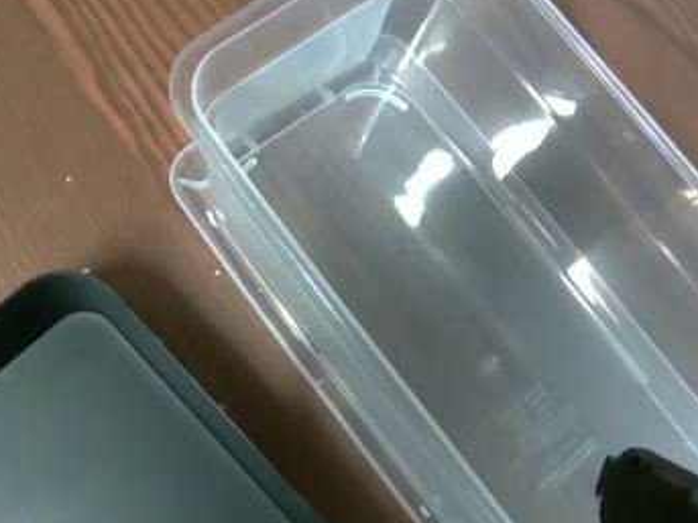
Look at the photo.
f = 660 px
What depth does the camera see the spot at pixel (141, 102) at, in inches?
The depth is 12.1 in.
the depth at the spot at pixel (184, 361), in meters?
Its depth is about 0.285 m.
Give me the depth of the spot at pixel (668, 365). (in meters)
Roughly 0.330 m.
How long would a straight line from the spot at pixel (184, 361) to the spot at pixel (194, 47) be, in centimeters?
~13.9 cm
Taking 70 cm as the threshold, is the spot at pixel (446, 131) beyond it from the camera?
no
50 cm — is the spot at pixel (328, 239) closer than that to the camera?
yes
